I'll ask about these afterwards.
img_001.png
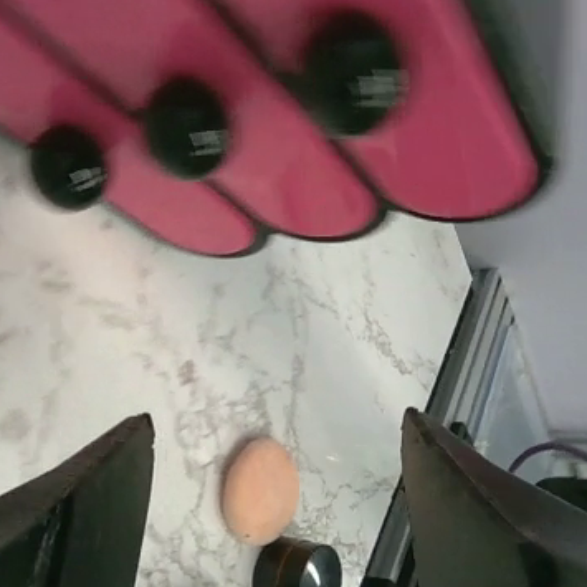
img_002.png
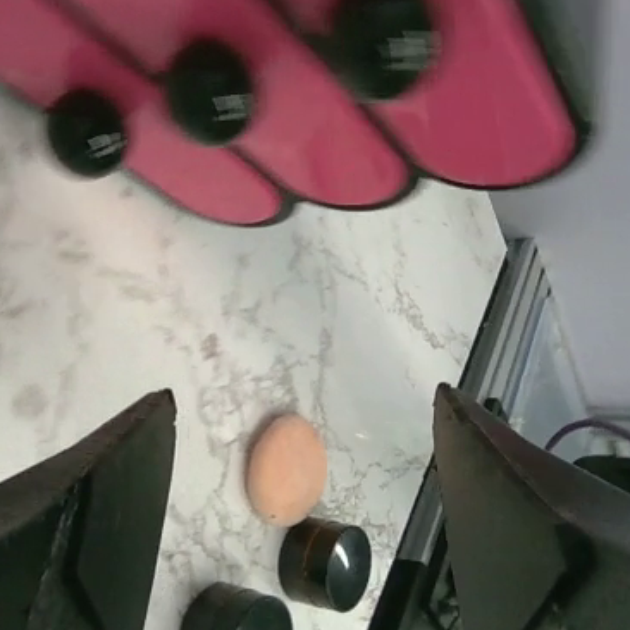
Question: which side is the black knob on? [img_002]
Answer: Left.

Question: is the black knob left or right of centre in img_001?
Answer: Left.

